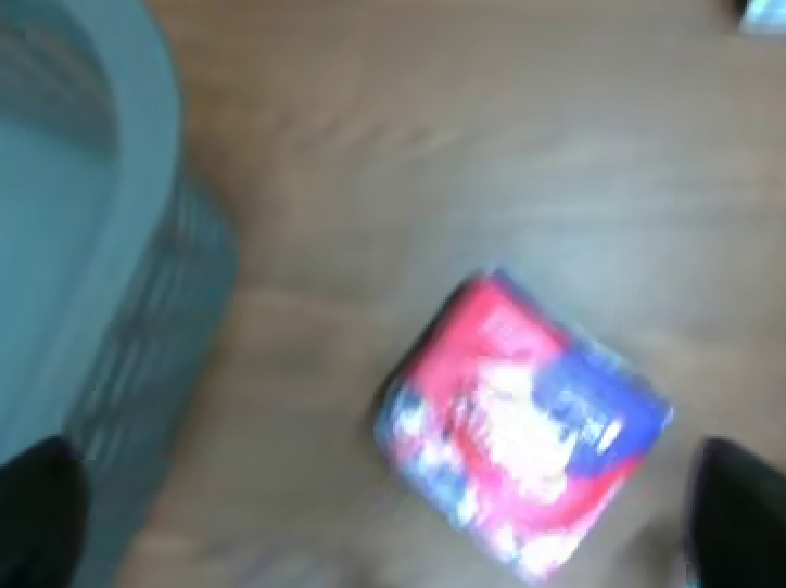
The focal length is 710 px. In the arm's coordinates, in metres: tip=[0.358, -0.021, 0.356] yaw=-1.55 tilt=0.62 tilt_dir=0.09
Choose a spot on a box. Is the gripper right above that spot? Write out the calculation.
Box: at (526, 422)
Spot straight below the gripper: (399, 372)
Gap right in the picture ~ 0.071 m
Gap up in the picture ~ -0.024 m
Picture right, in the arm's axes = (cos(yaw), sin(yaw)) = (cos(-1.55), sin(-1.55)) = (0.021, -1.000)
Picture up, in the arm's axes = (-sin(yaw), cos(yaw)) = (1.000, 0.021)
Move = gap right * picture right + gap up * picture up = 0.071 * (0.021, -1.000) + (-0.024) * (1.000, 0.021) = (-0.023, -0.072) m
Goal = tip + move = (0.358, -0.021) + (-0.023, -0.072) = (0.335, -0.093) m
Distance to move = sqrt((-0.023)**2 + (-0.072)**2) = 0.076 m
Lined up (within 0.02 m)? 0.076 >= 0.02, so no
